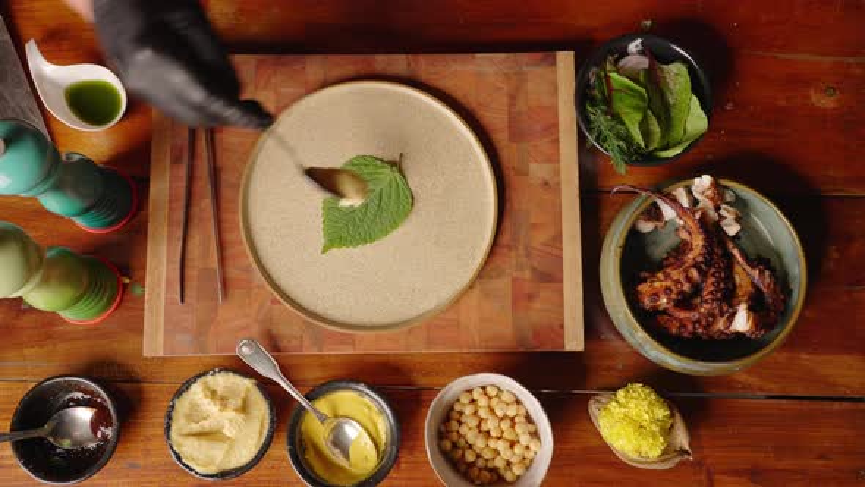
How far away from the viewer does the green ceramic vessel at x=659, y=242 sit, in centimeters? Roughly 97.1 cm from the viewpoint.
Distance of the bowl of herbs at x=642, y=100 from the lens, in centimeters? Roughly 94.8 cm from the viewpoint.
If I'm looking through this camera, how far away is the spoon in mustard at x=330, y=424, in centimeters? It's roughly 94.7 cm from the lens.
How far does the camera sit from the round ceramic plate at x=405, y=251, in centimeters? 95.9 cm, roughly.
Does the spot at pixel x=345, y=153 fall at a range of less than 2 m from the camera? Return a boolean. true
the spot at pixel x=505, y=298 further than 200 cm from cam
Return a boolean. false
